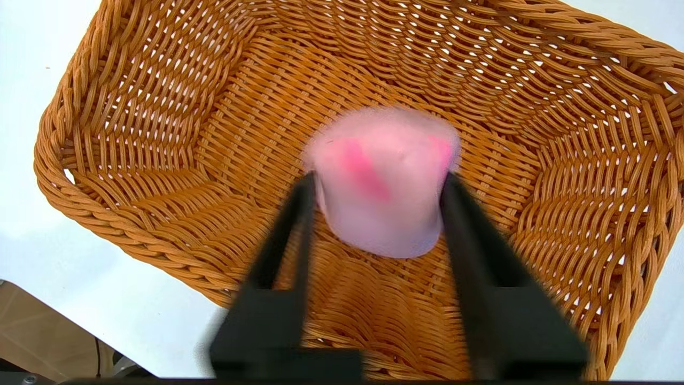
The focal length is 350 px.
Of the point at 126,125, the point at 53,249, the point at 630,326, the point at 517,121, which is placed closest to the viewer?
the point at 630,326

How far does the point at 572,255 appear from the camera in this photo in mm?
177

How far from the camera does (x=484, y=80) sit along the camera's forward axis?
0.696 feet

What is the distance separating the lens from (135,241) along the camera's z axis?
0.16 meters

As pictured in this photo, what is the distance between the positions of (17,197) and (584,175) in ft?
1.28

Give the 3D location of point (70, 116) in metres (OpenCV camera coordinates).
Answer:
(-0.134, -0.039, 0.169)

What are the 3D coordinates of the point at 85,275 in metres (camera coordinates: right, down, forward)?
(-0.186, 0.058, 0.248)

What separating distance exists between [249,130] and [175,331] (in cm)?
15.1

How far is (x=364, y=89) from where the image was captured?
0.819 ft

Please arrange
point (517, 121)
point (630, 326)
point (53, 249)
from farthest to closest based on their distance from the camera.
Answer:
point (53, 249), point (517, 121), point (630, 326)

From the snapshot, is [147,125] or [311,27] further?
[311,27]

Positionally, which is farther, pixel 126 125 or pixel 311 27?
pixel 311 27

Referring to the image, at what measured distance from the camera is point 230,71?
0.830 ft

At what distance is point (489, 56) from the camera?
0.20 meters

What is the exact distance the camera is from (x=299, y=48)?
25.7 cm

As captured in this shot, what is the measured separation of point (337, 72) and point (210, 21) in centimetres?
9.0

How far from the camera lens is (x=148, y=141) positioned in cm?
21.5

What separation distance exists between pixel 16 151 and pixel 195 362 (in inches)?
8.41

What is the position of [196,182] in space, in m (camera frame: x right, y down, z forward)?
(-0.100, -0.008, 0.235)

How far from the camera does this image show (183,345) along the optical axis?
0.24 meters

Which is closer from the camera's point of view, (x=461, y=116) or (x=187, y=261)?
(x=187, y=261)

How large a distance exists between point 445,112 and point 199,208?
17.6cm

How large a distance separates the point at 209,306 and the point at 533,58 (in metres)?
0.26
